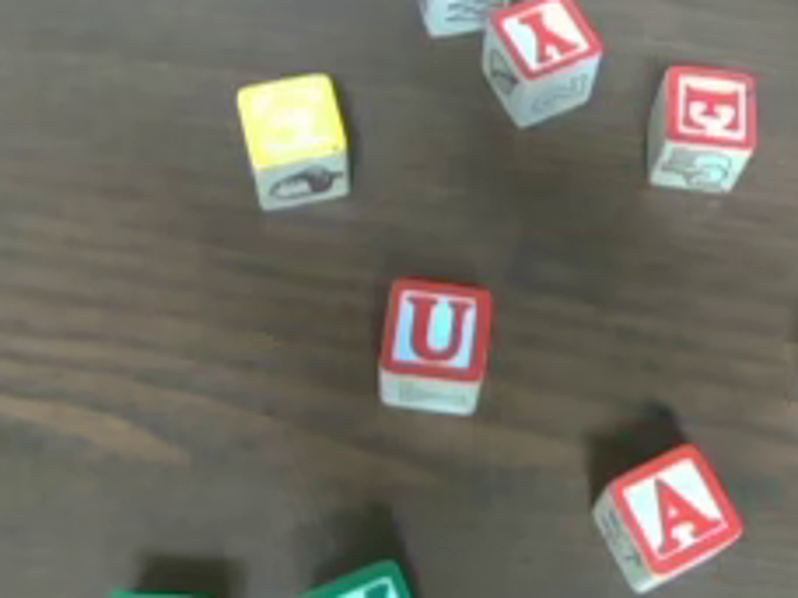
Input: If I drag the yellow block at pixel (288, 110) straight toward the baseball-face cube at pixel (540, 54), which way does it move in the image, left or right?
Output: right
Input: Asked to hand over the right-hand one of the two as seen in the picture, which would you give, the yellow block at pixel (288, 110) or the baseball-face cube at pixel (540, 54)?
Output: the baseball-face cube
